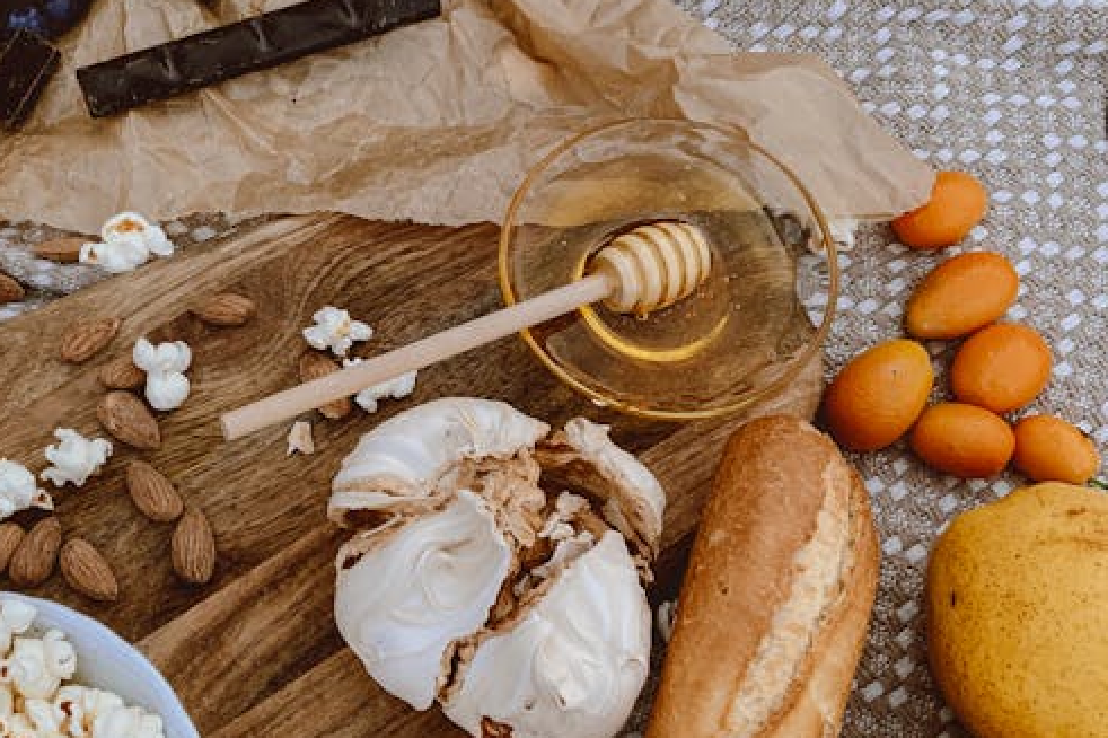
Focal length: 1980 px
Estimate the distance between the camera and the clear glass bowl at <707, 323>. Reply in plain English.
The scene depth at the clear glass bowl at <707, 323> is 62 centimetres.

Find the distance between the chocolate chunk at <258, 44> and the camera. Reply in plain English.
From where the picture was taken, the chocolate chunk at <258, 44> is about 67 centimetres away.

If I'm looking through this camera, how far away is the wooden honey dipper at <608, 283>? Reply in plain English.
Seen from the camera, the wooden honey dipper at <608, 283> lies at a depth of 60 centimetres.

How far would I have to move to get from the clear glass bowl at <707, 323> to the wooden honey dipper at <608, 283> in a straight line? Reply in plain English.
As the crow flies, the clear glass bowl at <707, 323> to the wooden honey dipper at <608, 283> is 4 centimetres.

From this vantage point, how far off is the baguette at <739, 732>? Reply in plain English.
Looking through the camera, the baguette at <739, 732> is about 55 centimetres away.

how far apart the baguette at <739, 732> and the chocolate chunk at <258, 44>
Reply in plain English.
The baguette at <739, 732> and the chocolate chunk at <258, 44> are 28 centimetres apart.

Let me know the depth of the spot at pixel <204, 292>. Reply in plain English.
From the viewpoint of this photo, the spot at pixel <204, 292> is 64 centimetres away.

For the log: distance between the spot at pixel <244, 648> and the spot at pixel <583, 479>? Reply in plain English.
The real-world distance between the spot at pixel <244, 648> and the spot at pixel <583, 479> is approximately 11 centimetres.

